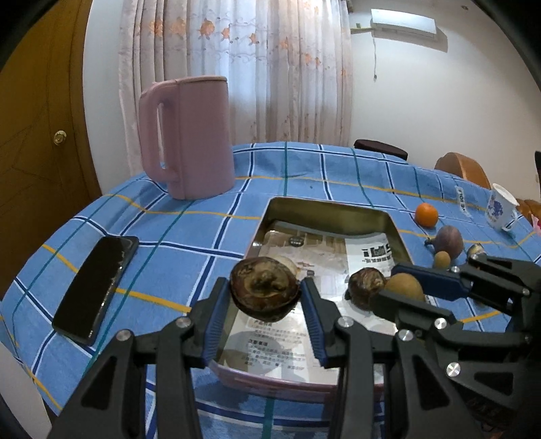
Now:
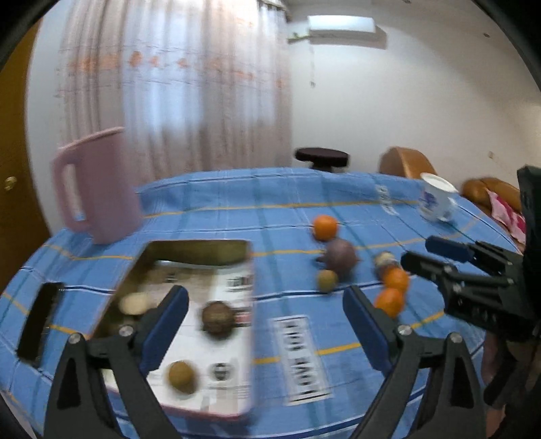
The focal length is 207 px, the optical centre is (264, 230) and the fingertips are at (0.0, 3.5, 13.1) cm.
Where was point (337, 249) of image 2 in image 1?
[450, 233]
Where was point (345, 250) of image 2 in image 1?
[456, 235]
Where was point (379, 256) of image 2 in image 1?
[473, 248]
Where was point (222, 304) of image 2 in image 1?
[378, 272]
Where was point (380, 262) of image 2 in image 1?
[475, 253]
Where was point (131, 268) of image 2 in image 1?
[259, 225]
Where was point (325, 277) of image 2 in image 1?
[442, 258]
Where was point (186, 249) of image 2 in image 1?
[311, 213]
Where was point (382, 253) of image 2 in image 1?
[475, 245]
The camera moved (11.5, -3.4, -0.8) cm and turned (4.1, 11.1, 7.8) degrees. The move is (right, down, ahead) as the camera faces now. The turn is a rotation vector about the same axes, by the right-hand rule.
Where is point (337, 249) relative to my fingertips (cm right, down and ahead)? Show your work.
Match in image 1: (450, 233)
Lens distortion: too large to triangulate
Depth by eye ≈ 23.8 cm
Right of the camera ≈ 8.8 cm
Down from the camera ≈ 2.2 cm
Offset = (right, down, depth) − fingertips = (8.8, 2.2, 23.8) − (0.0, 3.5, 13.1) = (8.8, -1.3, 10.7) cm
Is that point where the fingertips would close? no
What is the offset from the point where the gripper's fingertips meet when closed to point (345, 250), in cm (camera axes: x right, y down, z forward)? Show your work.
Match in image 1: (456, 235)
Lens distortion: too large to triangulate
Depth by eye ≈ 23.5 cm
Right of the camera ≈ 9.7 cm
Down from the camera ≈ 2.3 cm
Offset = (right, down, depth) − fingertips = (9.7, 2.3, 23.5) − (0.0, 3.5, 13.1) = (9.7, -1.2, 10.4) cm
Is that point where the fingertips would close? no
